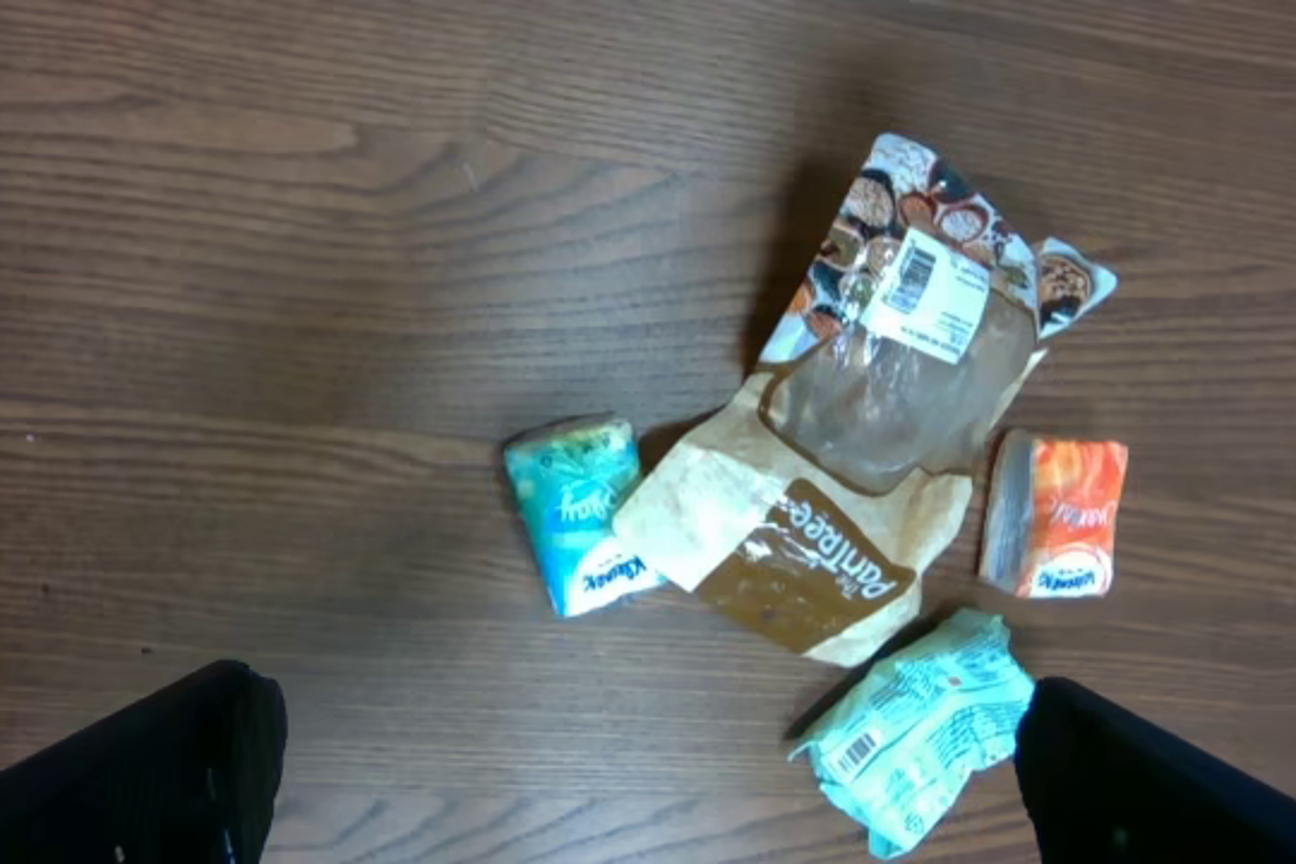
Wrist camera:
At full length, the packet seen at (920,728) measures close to 10.8 cm.
